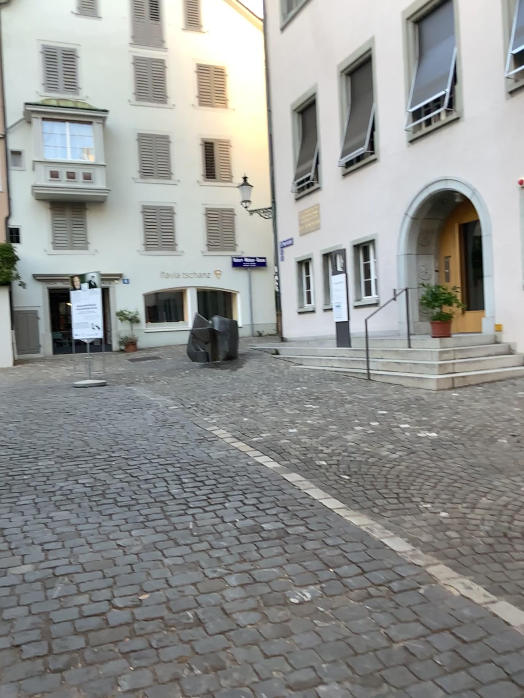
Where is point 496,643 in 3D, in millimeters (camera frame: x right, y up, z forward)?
(997, -1279, 2453)

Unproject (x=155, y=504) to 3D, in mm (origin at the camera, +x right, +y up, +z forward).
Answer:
(-742, -1151, 4090)

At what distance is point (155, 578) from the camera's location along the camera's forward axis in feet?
9.84

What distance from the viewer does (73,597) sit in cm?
282

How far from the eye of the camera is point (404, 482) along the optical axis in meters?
4.48

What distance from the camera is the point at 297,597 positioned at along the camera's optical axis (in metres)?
2.82

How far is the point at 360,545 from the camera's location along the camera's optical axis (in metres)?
3.43

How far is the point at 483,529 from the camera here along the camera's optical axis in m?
3.63

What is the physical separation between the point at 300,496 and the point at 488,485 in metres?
1.41

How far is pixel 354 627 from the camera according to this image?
2566mm

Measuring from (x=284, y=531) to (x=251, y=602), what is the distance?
88 centimetres

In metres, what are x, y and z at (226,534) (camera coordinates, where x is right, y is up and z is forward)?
(-0.21, -1.19, 3.56)

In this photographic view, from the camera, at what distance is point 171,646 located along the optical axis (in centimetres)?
241

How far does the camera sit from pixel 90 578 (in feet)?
9.88
